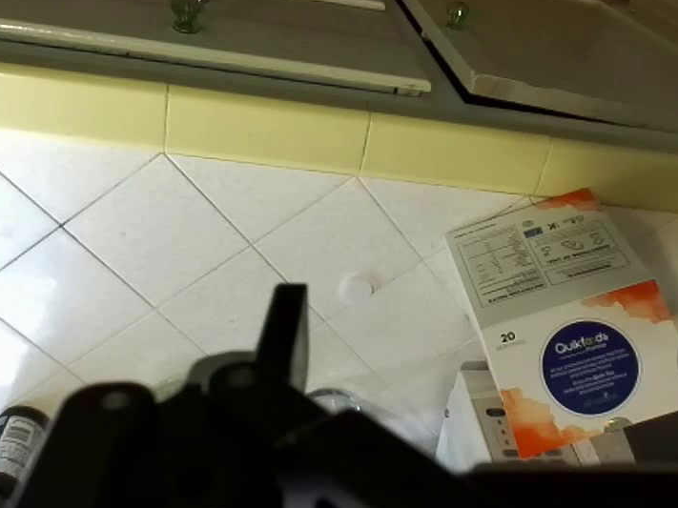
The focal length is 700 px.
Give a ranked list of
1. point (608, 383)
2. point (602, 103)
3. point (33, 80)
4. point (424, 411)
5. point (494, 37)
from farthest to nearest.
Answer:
1. point (494, 37)
2. point (424, 411)
3. point (602, 103)
4. point (33, 80)
5. point (608, 383)

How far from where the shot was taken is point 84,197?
23.00 inches

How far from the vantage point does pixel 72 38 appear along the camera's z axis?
1.868ft

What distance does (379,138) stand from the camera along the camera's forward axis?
573 mm

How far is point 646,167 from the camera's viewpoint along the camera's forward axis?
0.603 meters

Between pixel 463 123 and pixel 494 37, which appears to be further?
pixel 494 37

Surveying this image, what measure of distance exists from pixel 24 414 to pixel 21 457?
0.176 feet

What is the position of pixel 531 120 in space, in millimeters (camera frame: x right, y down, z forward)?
(179, -124, 640)

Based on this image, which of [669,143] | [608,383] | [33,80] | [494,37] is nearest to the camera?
[608,383]

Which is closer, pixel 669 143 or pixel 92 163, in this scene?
pixel 92 163

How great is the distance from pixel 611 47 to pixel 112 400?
944 mm

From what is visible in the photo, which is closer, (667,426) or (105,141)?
(105,141)

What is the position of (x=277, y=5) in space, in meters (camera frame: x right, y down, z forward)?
(-0.070, -0.284, 0.791)

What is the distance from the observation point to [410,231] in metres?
0.623

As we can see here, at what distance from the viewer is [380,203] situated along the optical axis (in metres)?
0.606

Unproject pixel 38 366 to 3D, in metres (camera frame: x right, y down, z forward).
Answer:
(-0.285, 0.107, 0.678)

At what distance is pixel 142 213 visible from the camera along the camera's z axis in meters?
0.597

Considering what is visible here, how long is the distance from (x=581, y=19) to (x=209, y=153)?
2.409 feet

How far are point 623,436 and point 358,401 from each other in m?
0.258

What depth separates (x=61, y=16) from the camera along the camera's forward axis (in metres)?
0.600

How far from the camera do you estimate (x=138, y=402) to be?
109 mm

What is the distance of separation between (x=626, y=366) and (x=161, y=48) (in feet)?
1.450

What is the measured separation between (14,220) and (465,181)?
0.382m
